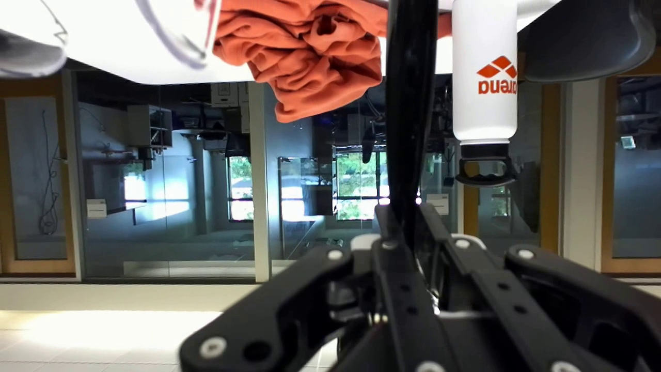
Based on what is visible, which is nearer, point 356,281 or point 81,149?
point 356,281

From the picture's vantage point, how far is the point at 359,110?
5.28 meters

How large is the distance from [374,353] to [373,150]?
207.33 inches

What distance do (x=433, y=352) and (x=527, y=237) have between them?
15.181 feet

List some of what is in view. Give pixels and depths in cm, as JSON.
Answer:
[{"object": "handle", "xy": [411, 103], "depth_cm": 14.3}]

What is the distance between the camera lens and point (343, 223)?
17.263 feet

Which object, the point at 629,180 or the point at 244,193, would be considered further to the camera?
the point at 244,193

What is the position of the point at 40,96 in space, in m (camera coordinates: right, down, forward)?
(-3.022, -0.930, 3.911)

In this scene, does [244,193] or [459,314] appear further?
[244,193]

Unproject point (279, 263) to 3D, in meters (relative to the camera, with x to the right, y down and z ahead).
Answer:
(-0.583, 0.836, 4.126)

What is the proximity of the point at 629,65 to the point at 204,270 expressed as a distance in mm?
4286

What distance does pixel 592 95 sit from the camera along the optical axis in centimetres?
373.0

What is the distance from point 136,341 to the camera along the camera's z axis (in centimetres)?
328.6

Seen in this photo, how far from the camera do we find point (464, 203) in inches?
170.65

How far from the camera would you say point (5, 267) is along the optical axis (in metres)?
3.82

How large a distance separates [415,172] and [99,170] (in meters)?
4.73

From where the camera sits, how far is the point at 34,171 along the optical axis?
13.055 ft

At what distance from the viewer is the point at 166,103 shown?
15.173ft
